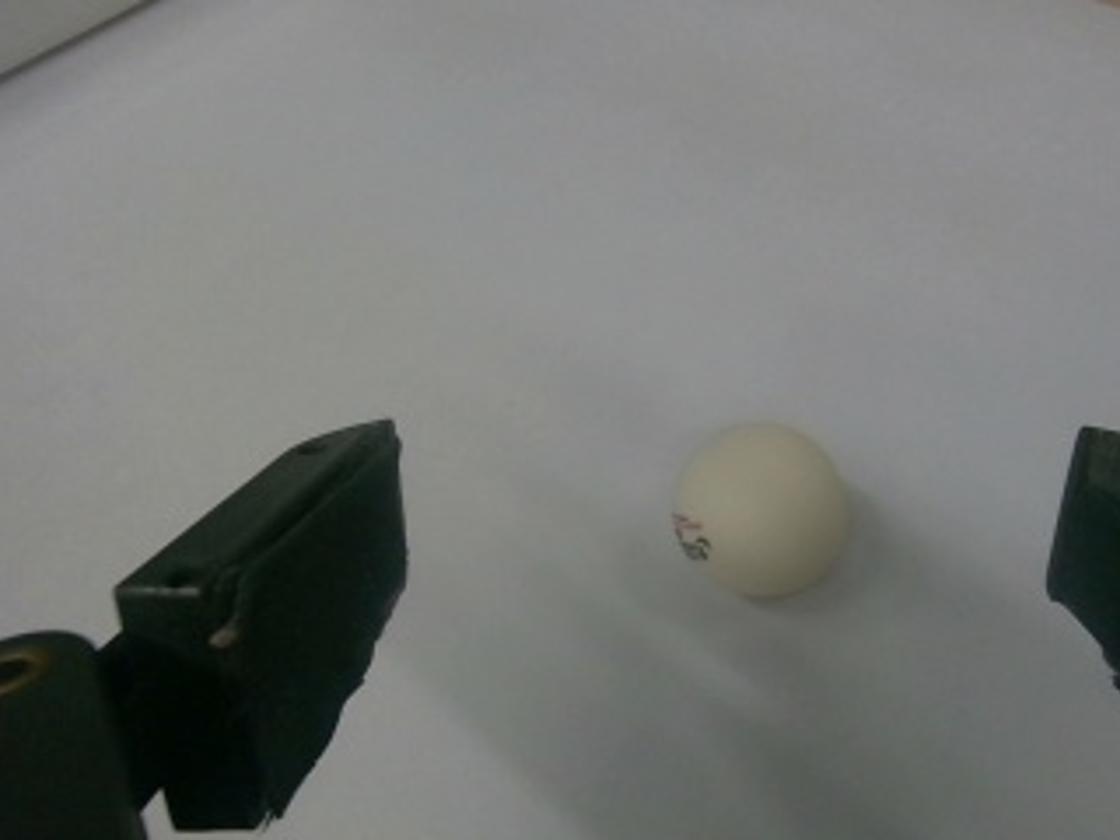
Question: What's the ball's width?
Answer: About 3.9 cm.

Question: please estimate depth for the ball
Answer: About 16.3 cm.

